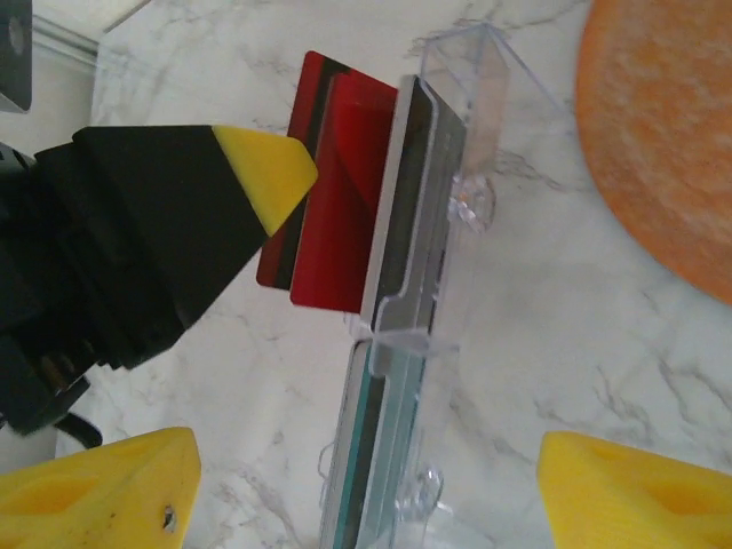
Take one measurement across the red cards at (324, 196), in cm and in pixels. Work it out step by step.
Real size ≈ 8.8 cm
Edge pixels: (306, 306), (347, 67)
Size in pixels = √((347 − 306)² + (306 − 67)²) = 242 px
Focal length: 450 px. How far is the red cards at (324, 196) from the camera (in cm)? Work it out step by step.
Distance from the camera = focal length × real size / size in pixels = 450 × 8.8 / 242 = 16.4 cm
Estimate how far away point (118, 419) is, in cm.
49.8
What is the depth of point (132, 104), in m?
0.537
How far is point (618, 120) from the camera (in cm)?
19.0
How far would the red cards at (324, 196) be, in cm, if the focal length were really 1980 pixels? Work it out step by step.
Distance from the camera = focal length × real size / size in pixels = 1980 × 8.8 / 242 = 72.0 cm
